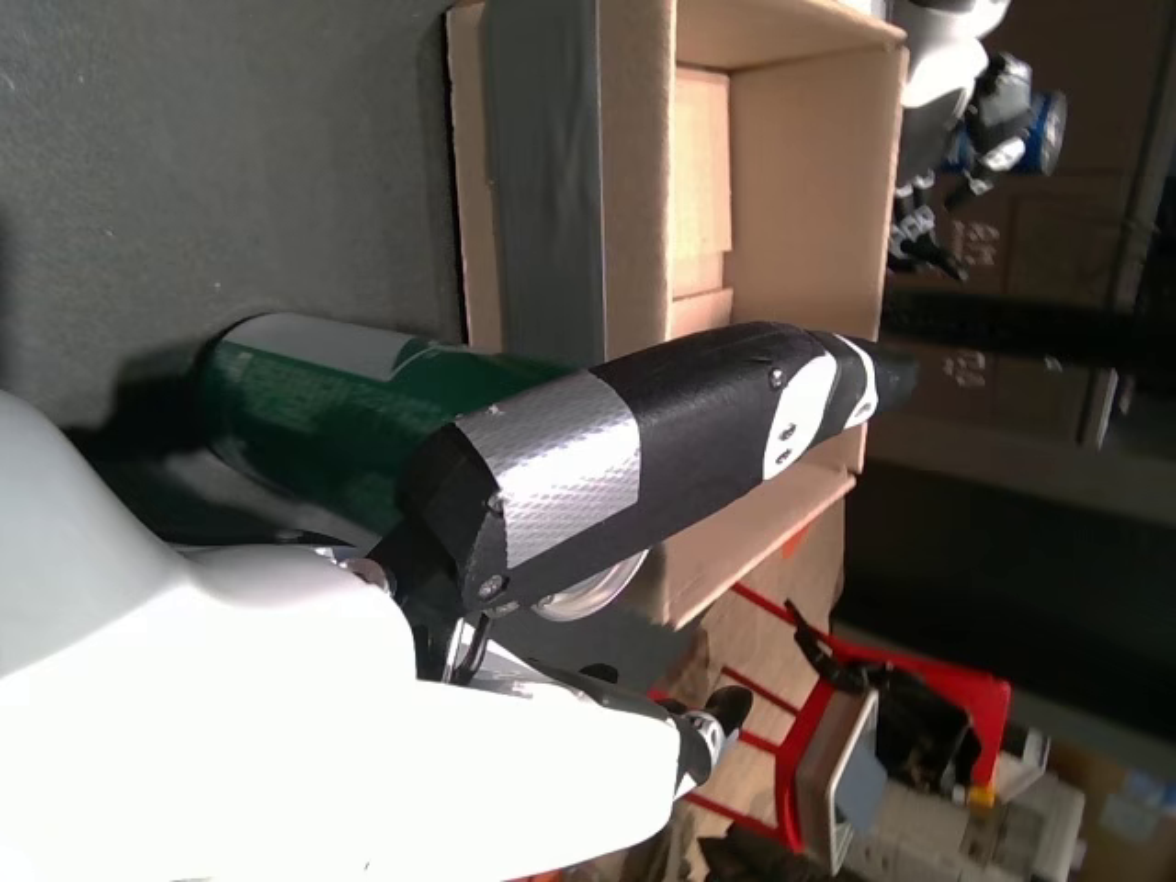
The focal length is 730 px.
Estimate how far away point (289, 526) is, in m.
0.240
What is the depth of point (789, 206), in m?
0.371
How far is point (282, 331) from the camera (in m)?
0.195
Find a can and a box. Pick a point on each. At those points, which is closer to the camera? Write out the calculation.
Can: at (348, 414), depth: about 16.1 cm
Box: at (568, 149), depth: about 22.4 cm
Depths: 16.1 < 22.4
Closer: can
